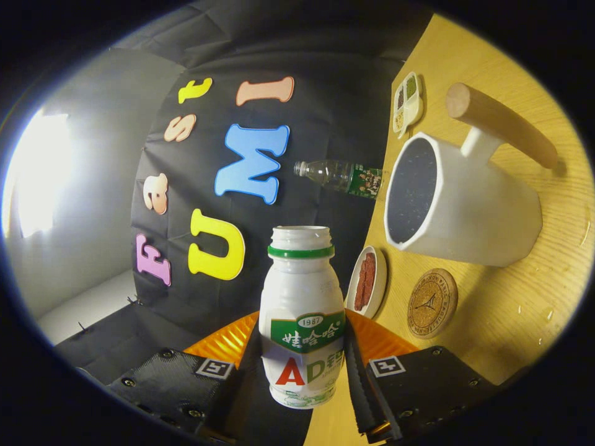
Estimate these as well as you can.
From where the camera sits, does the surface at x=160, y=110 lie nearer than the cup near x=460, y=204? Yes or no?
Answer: no
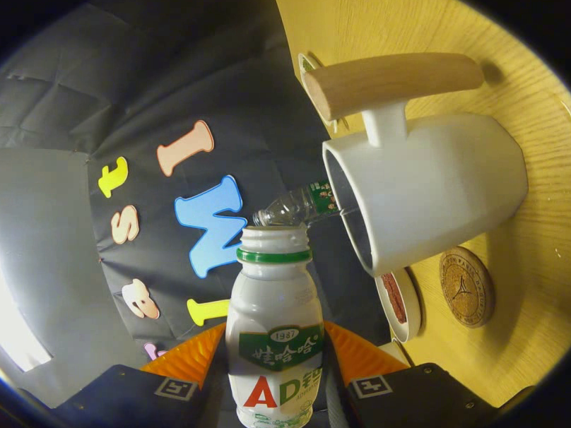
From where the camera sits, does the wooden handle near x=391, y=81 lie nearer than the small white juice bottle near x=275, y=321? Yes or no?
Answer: yes
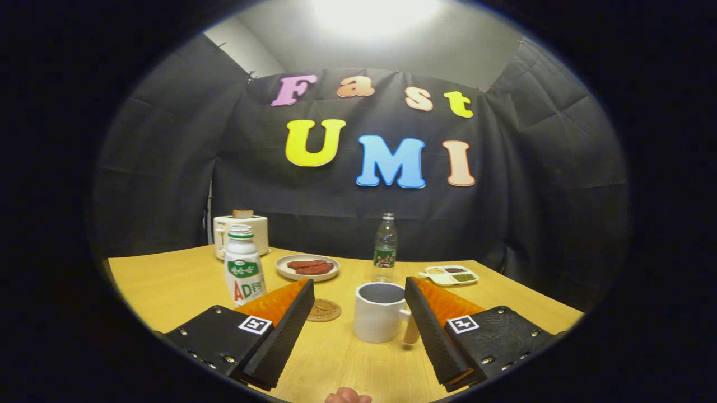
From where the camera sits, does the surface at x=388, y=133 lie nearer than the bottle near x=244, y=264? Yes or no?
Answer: no
